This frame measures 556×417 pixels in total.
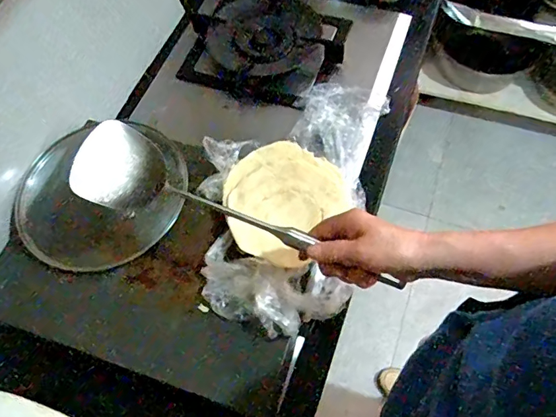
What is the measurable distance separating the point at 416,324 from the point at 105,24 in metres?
1.095

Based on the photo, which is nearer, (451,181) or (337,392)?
(337,392)

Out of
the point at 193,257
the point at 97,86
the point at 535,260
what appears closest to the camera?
the point at 535,260

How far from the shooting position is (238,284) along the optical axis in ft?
1.893

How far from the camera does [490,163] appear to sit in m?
1.596

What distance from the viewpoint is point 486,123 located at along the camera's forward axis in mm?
1584

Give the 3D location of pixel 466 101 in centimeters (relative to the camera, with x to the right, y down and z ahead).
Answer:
(68.1, -38.5, 159.6)

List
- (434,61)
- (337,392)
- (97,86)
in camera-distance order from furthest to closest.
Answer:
(434,61), (337,392), (97,86)

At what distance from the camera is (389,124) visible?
0.813 metres

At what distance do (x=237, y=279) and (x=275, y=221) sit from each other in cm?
9.3

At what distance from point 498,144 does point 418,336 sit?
2.559 ft

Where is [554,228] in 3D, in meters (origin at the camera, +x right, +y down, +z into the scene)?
(0.260, 0.019, 0.416)

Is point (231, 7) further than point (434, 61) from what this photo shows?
No

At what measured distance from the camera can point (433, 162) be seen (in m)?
1.562

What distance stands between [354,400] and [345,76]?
0.912m

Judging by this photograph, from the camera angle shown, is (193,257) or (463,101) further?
(463,101)

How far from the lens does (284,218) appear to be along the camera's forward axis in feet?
1.974

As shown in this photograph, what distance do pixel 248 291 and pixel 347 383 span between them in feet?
2.765

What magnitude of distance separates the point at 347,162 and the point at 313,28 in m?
0.293

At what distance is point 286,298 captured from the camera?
0.564 m

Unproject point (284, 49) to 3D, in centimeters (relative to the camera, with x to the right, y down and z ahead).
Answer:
(1.2, -29.4, 81.8)

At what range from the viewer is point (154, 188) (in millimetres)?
510

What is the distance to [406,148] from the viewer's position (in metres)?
1.550
